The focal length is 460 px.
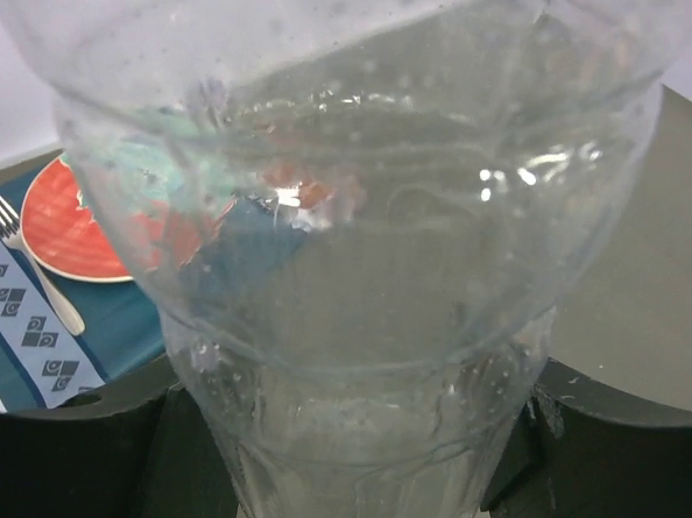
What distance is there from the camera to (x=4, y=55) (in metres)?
0.498

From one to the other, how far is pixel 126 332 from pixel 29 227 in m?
0.159

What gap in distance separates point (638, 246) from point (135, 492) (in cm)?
58.7

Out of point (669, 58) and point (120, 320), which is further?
point (669, 58)

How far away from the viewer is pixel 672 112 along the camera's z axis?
26.12 inches

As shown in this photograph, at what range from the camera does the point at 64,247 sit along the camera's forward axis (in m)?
0.468

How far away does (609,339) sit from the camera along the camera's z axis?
45.3cm

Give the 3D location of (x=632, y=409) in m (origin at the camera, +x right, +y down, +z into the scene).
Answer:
(0.044, 0.023, 0.069)

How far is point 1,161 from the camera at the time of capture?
56.6 centimetres

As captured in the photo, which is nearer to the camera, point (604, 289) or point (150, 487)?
point (150, 487)

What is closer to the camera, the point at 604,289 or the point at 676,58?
the point at 604,289

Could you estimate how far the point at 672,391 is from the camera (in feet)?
1.393

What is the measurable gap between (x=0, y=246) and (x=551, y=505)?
0.575m

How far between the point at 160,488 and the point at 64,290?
457 millimetres

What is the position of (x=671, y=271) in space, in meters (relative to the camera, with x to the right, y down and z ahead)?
(0.367, 0.014, 0.500)

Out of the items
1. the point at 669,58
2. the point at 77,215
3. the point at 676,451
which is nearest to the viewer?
the point at 676,451

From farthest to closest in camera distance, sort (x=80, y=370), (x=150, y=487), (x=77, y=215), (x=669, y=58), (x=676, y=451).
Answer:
(x=669, y=58), (x=77, y=215), (x=80, y=370), (x=150, y=487), (x=676, y=451)

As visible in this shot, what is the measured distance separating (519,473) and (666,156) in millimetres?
687

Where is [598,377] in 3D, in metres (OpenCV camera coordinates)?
(0.242, 0.114, 0.429)

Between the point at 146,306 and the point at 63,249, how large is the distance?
10.8cm

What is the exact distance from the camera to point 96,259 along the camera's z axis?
46.2 centimetres

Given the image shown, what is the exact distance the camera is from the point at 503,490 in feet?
0.300

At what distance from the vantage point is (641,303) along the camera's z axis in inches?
18.77
